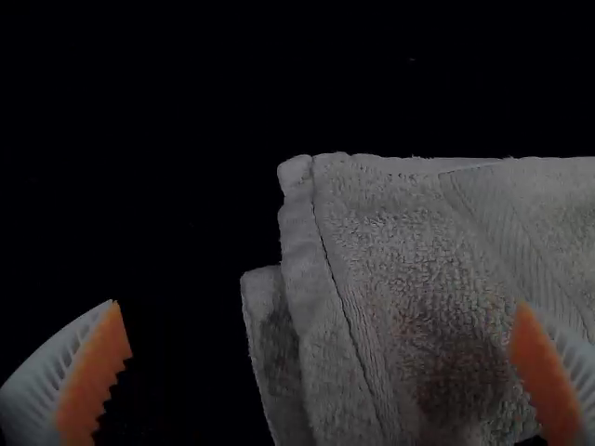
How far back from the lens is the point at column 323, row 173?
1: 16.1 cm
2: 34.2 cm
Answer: 1
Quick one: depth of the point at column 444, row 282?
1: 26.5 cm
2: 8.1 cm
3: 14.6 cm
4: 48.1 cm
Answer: 3
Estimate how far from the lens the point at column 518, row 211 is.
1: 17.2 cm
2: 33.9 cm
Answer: 1
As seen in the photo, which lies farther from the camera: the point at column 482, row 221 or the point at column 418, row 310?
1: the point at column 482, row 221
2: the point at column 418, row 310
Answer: 1
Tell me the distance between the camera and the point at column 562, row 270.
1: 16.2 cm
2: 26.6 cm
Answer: 1
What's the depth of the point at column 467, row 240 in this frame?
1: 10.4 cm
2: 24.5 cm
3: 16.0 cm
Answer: 3
